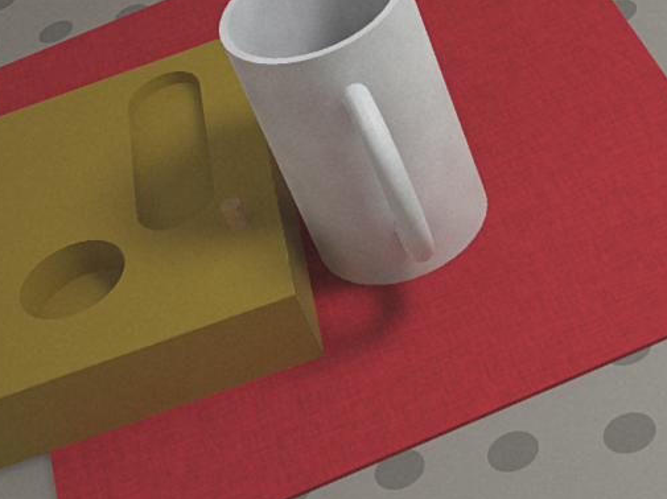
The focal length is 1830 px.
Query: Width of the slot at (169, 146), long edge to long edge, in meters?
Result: 0.032
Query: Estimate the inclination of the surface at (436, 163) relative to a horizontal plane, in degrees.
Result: 90
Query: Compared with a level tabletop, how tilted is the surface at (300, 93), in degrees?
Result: 90
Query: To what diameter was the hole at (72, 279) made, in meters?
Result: 0.042
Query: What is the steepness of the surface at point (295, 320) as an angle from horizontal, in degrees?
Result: 90
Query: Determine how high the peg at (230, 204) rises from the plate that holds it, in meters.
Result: 0.010
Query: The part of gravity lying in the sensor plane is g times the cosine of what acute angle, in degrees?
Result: 38
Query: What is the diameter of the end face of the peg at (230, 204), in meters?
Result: 0.008
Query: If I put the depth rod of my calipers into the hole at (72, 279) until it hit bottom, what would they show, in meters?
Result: 0.016
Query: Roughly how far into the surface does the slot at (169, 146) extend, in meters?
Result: 0.006
